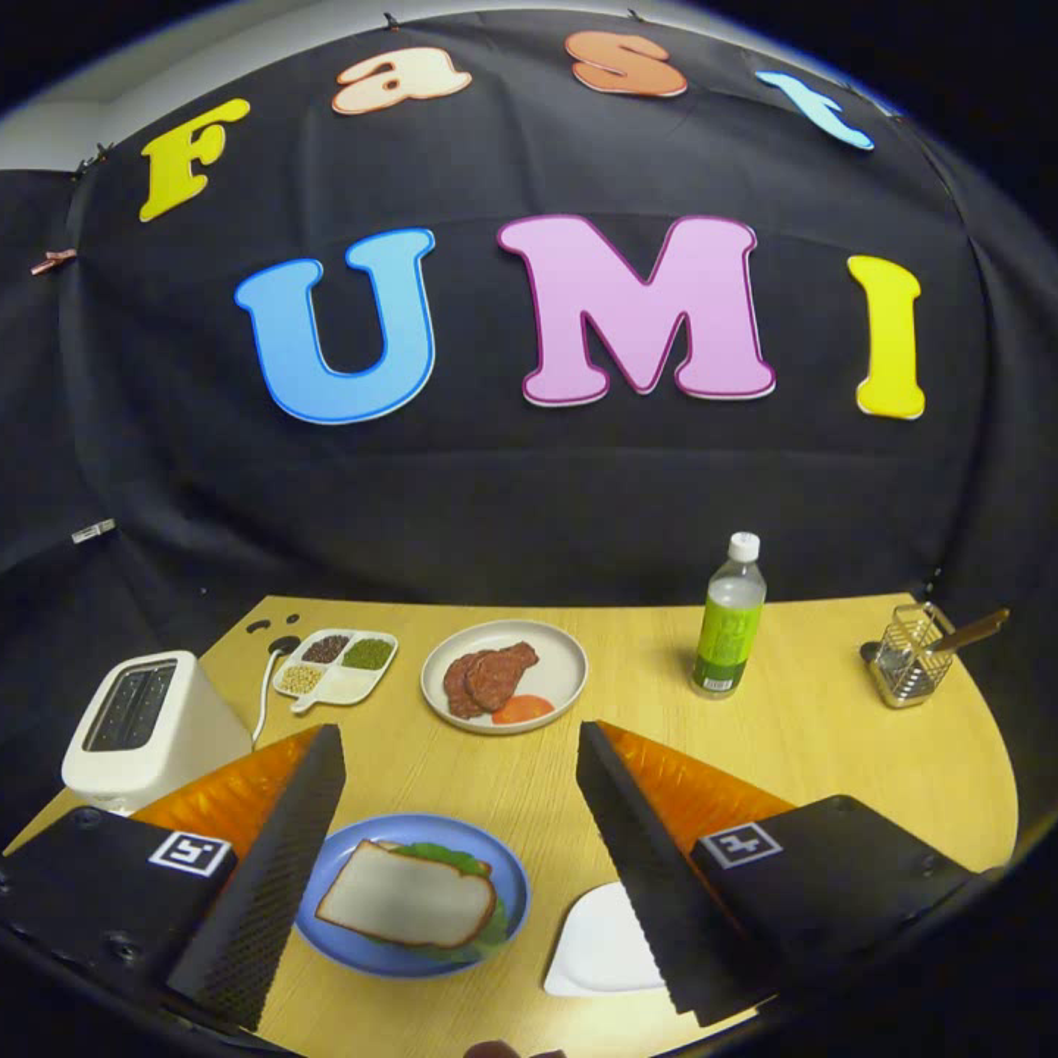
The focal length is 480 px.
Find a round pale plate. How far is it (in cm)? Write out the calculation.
Position in the image: (551, 681)
Opposite edges: (423, 686), (586, 668)
Size in the image = sqrt((586 - 423)^2 + (686 - 668)^2) = 164 px
True size ≈ 20.0 cm
Distance = focal length * true size / size in the image = 480 * 20.0 / 164 = 58.5 cm
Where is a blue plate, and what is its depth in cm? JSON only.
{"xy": [441, 832], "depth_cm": 35.2}
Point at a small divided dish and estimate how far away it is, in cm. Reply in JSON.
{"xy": [324, 673], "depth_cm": 61.5}
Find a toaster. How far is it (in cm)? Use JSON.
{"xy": [160, 732], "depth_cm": 32.3}
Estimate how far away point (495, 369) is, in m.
0.598
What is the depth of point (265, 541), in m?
0.884
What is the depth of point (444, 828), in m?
0.354
